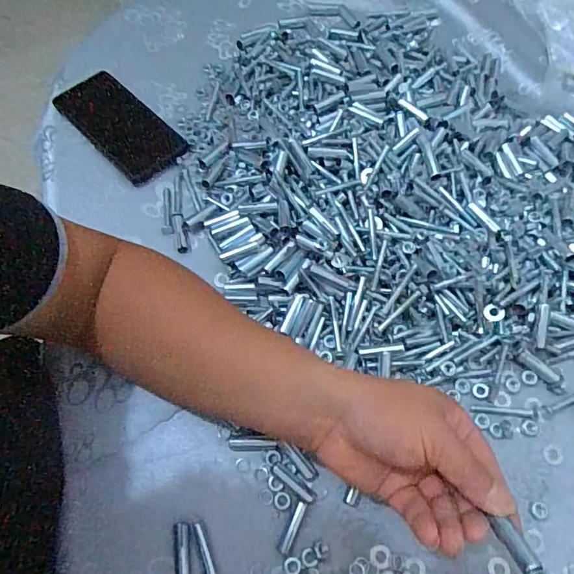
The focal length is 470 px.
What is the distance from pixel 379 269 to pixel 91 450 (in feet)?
0.96

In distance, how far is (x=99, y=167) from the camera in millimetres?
520

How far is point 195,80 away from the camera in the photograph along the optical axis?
571 millimetres

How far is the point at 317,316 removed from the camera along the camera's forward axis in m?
0.43

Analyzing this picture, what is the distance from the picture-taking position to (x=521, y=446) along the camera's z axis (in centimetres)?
39.7

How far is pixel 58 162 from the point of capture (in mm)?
525

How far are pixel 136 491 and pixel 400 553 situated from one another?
0.690ft

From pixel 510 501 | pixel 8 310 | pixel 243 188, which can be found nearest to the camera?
pixel 510 501

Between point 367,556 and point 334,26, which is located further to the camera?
point 334,26

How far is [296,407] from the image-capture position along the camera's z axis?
0.31 m

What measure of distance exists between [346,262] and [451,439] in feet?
0.67

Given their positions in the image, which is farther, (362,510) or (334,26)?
(334,26)

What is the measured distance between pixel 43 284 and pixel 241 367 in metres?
0.16

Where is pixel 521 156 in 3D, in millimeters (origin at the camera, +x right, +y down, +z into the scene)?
(248, -138, 501)

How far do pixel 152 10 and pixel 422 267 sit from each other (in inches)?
20.02

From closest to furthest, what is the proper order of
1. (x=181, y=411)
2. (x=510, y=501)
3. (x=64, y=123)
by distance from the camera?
(x=510, y=501) → (x=181, y=411) → (x=64, y=123)

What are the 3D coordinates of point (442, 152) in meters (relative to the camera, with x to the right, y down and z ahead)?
(0.161, -0.139, 0.491)

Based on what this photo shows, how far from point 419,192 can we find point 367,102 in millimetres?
128

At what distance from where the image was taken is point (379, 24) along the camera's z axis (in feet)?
2.02

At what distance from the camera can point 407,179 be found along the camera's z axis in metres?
0.47

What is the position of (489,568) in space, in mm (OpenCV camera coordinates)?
(152, 211, 356)

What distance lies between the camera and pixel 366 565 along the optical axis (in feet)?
1.17

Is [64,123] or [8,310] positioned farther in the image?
[64,123]
